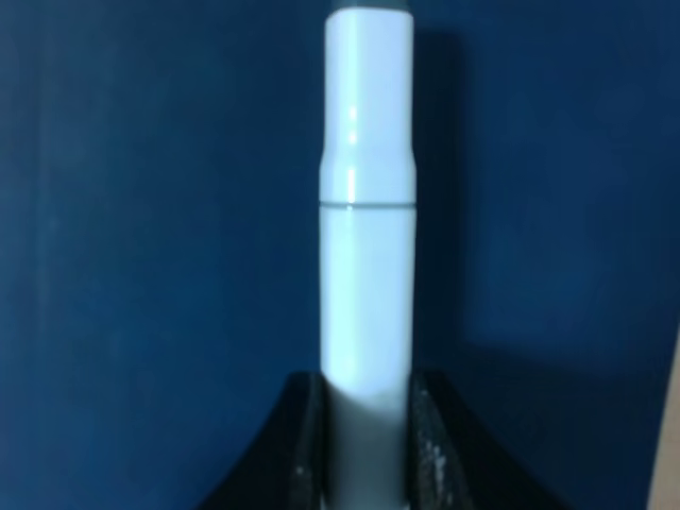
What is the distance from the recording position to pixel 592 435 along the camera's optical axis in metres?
0.117

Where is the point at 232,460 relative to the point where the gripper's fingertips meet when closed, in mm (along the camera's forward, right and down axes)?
(27, -29, 15)

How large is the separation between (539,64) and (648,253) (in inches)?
1.91

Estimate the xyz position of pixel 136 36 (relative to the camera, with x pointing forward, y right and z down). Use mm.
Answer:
(132, -41, -45)

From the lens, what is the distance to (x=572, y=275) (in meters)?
0.143

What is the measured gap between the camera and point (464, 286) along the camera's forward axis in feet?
0.467

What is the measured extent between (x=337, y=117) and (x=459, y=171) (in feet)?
0.118

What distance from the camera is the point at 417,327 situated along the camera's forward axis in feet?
0.470

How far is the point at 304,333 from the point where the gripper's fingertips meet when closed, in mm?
29

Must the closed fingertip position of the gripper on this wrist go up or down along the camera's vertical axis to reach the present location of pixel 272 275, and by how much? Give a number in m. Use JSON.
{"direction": "up", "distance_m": 0.027}

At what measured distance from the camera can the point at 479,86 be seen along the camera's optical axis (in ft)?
0.446

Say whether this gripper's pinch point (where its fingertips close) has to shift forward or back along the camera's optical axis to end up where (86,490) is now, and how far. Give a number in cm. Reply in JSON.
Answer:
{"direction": "back", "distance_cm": 2.6}

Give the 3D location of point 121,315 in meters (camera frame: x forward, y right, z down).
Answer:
(0.141, -0.047, 0.012)

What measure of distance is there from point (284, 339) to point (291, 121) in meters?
0.048

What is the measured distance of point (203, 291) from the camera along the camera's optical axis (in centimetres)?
14.0

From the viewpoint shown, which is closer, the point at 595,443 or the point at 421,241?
the point at 595,443

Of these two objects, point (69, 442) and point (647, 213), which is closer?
point (69, 442)

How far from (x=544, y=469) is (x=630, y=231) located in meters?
0.058

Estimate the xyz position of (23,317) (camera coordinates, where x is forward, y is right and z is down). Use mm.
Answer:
(140, -68, 13)

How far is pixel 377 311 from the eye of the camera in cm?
11.4

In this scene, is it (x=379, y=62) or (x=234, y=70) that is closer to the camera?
(x=379, y=62)

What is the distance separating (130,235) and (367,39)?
0.214ft

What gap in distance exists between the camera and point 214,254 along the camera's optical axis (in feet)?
0.457

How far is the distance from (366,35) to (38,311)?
9.0 centimetres

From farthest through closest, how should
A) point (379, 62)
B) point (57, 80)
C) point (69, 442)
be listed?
1. point (57, 80)
2. point (379, 62)
3. point (69, 442)

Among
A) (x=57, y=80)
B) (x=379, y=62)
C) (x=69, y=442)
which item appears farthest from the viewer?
(x=57, y=80)

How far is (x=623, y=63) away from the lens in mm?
137
